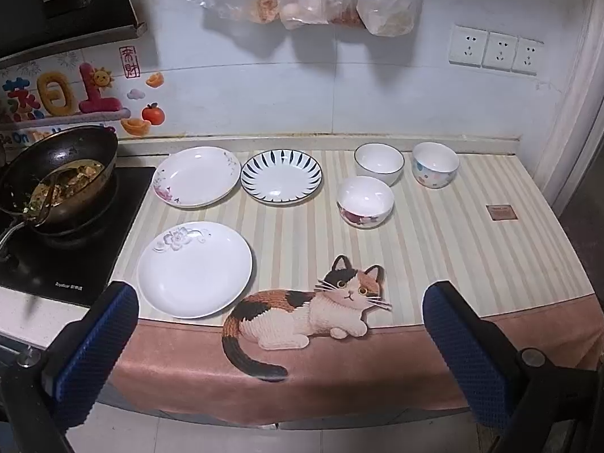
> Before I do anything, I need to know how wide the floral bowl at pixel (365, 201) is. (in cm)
I'd put it at 11.7 centimeters.
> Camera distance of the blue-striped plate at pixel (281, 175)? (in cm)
80.3 centimeters.
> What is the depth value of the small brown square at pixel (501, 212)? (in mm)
It's roughly 686 millimeters from the lens.
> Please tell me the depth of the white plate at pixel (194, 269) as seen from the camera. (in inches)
Maybe 24.1 inches.
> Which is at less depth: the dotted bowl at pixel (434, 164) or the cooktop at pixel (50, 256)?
the cooktop
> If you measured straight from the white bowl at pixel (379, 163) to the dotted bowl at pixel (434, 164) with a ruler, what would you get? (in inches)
roughly 5.6 inches
